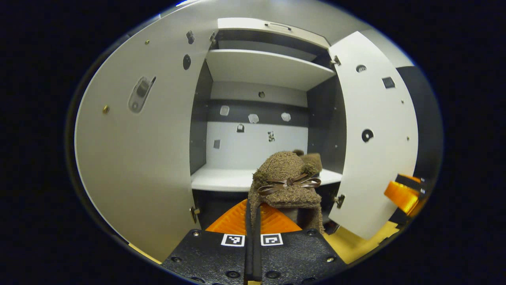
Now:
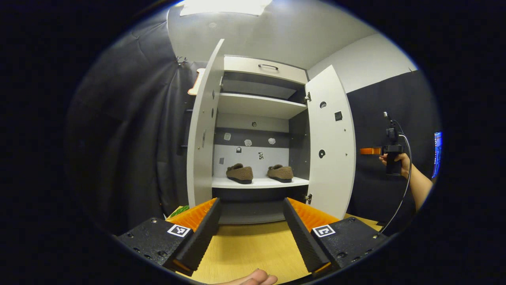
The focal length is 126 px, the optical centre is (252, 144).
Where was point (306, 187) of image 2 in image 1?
[337, 184]
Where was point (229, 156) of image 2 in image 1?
[227, 137]
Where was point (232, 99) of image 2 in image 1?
[229, 57]
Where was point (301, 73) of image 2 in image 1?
[320, 39]
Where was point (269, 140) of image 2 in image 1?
[283, 115]
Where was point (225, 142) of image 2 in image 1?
[222, 118]
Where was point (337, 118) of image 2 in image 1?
[387, 85]
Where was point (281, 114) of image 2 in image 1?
[297, 84]
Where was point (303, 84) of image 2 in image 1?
[325, 48]
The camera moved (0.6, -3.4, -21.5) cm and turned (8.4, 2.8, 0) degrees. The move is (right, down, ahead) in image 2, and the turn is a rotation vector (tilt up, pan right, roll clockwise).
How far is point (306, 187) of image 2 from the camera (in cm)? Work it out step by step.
Match in image 1: (337, 184)
Lens distortion: too large to triangulate
Depth: about 54.8 cm
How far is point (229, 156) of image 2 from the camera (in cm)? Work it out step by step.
Match in image 1: (227, 137)
Lens distortion: small
Without the rotation = (227, 137) rotated by (-8.4, -2.8, 0) degrees = (220, 156)
Disparity in x = 220 - 229 = -9 px, too small to triangulate
Depth: about 73.6 cm
